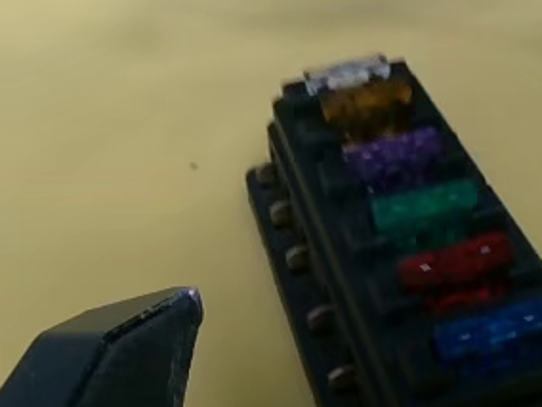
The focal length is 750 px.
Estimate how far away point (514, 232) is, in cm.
14.5
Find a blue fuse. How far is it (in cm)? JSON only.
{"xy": [497, 341], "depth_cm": 12.4}
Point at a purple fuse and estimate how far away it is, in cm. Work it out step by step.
Pixel: (396, 163)
Endpoints: (355, 173), (439, 152)
Apparent span = √((439 - 355)² + (173 - 152)²) = 87 px
Real span ≈ 1.8 cm
Distance from the camera = focal length × real span / apparent span = 750 × 1.8 / 87 = 15.5 cm
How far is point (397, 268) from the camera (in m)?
0.137
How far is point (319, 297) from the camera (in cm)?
15.9
